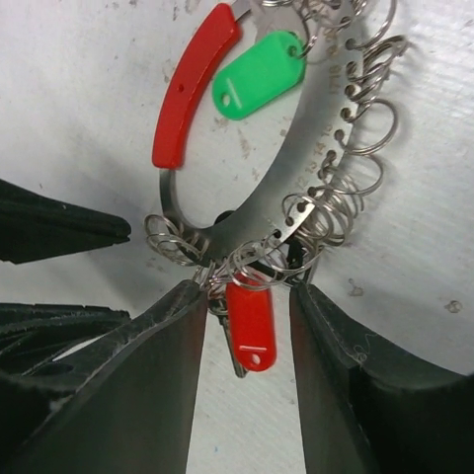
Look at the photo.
Q: Is the green key at (262, 74) under 4 cm wide? (Y/N)
A: Y
Q: Taking the green key at (262, 74) as the starting point, is the red-headed key at (250, 318) up or down in the frame?
A: down
